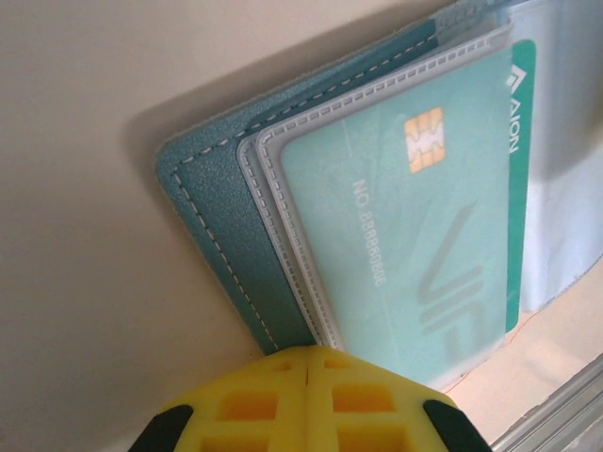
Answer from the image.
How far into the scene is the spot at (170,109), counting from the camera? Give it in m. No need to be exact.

0.06 m

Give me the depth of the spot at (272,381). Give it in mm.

71 mm

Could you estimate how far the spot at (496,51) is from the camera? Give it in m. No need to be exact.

0.07 m

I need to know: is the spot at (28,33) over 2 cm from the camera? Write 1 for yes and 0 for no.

1

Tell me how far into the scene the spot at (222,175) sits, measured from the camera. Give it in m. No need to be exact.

0.06 m

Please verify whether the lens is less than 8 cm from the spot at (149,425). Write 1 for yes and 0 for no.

1

